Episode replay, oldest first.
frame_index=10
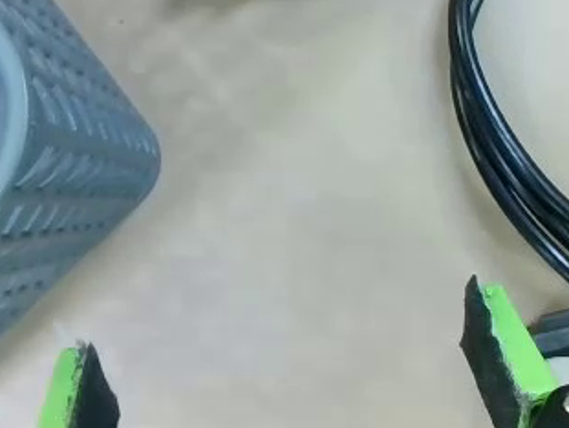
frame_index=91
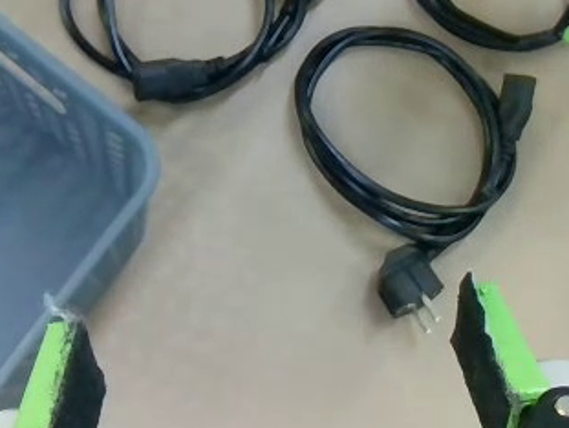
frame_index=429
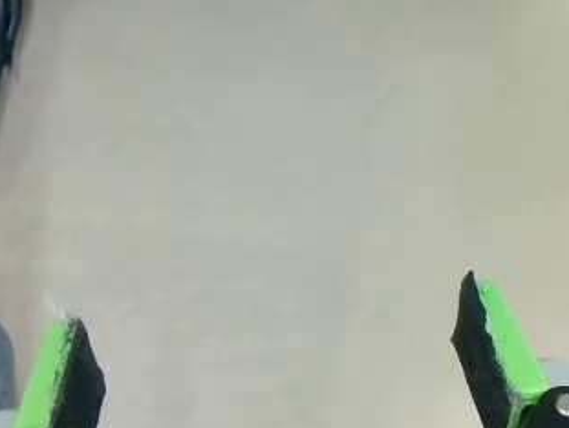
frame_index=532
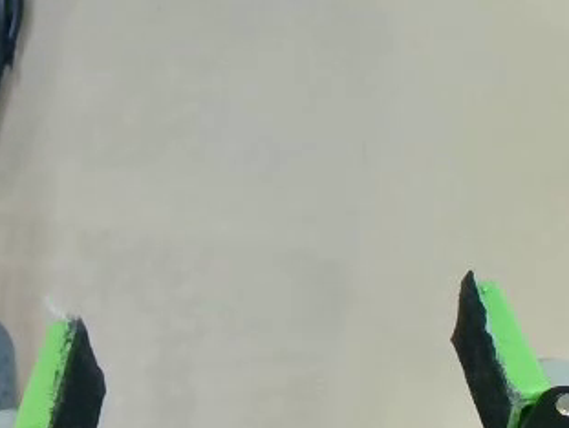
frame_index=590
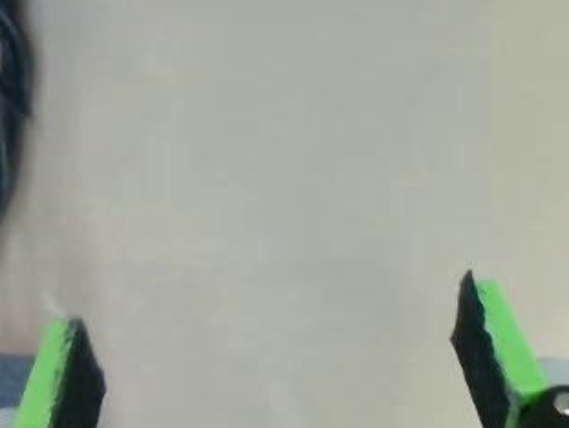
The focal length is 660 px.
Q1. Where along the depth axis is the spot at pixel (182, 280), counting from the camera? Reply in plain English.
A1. In this image, the depth of the spot at pixel (182, 280) is roughly 313mm.

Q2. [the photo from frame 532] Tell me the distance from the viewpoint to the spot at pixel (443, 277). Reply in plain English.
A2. The depth of the spot at pixel (443, 277) is 320mm.

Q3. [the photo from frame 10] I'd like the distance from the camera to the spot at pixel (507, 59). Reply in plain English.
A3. Along the camera's viewing axis, the spot at pixel (507, 59) is 234mm out.

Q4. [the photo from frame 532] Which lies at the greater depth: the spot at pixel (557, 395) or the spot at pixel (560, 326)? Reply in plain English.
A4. In terms of distance to the camera, between the spot at pixel (557, 395) and the spot at pixel (560, 326) the larger belongs to the spot at pixel (560, 326).

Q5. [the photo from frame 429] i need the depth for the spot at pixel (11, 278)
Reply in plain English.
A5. The distance between the lens and the spot at pixel (11, 278) is 306mm.

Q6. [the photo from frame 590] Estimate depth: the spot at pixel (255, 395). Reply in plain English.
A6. Measured from the camera, the spot at pixel (255, 395) is 328mm away.

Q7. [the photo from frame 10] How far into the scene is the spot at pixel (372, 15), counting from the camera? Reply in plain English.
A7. The spot at pixel (372, 15) appears at a camera distance of 239mm.

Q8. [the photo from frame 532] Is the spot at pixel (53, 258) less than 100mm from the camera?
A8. No.

